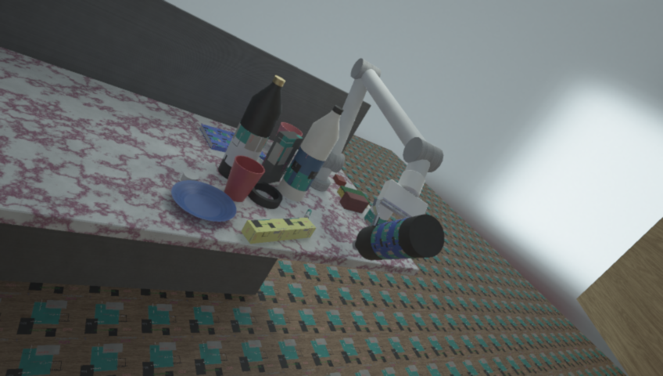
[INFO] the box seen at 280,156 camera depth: 1092 mm
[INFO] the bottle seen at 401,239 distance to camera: 758 mm
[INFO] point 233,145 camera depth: 1006 mm
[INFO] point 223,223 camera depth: 852 mm
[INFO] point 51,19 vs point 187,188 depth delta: 136 mm
